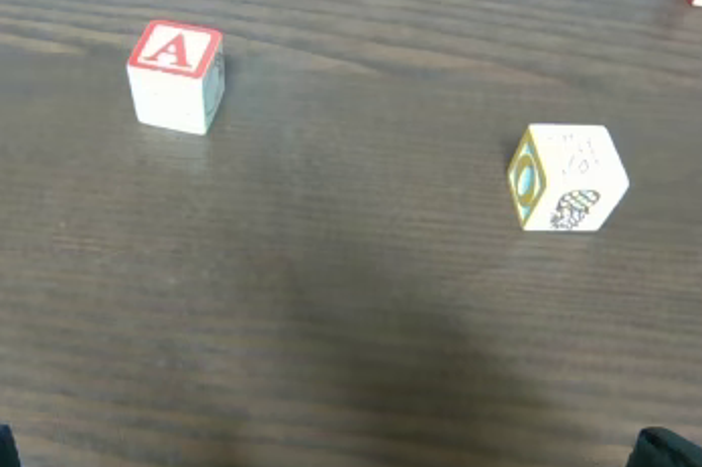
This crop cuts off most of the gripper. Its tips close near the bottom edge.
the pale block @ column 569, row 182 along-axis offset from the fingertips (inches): 5.6
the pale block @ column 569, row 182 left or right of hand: right
